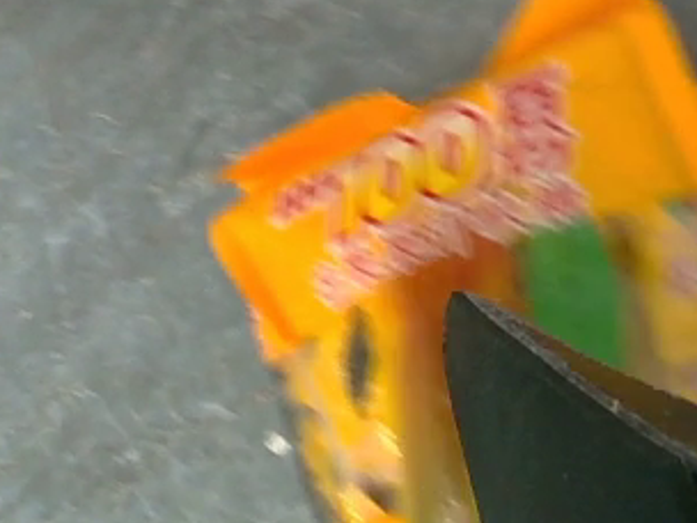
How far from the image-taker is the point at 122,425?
343mm

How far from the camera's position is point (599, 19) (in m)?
0.225

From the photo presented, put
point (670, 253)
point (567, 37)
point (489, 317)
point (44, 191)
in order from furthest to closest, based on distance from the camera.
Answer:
point (44, 191), point (567, 37), point (670, 253), point (489, 317)

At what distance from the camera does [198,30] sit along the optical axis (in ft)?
1.114

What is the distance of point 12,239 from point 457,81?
211 millimetres

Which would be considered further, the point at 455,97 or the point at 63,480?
the point at 63,480

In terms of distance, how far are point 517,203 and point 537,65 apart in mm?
36

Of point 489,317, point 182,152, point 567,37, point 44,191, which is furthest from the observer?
point 44,191

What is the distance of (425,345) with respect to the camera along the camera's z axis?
0.213m

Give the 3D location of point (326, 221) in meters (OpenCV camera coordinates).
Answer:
(-0.006, -0.010, 0.232)

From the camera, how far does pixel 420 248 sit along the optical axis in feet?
0.706

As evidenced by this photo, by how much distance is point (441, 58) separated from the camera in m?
0.292

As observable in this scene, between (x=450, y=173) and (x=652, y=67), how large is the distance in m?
0.050

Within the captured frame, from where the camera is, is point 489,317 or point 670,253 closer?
point 489,317

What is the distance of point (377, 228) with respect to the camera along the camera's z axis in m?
0.223

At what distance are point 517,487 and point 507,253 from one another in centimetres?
9.1

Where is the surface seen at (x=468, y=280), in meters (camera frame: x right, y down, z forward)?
(0.026, 0.004, 0.209)

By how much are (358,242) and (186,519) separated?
154 mm

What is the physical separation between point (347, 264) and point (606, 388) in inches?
4.77

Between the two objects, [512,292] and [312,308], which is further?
[312,308]

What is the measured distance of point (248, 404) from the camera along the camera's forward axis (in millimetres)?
317

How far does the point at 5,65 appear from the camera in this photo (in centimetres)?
39.3

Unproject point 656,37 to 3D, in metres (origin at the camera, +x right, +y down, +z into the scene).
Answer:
(0.070, -0.052, 0.216)
